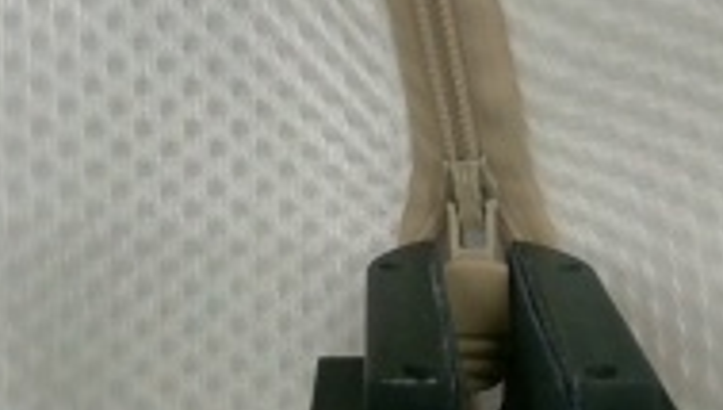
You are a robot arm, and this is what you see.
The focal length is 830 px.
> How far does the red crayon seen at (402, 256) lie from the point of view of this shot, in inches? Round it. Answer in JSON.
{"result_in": null}
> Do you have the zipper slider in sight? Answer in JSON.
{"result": true}
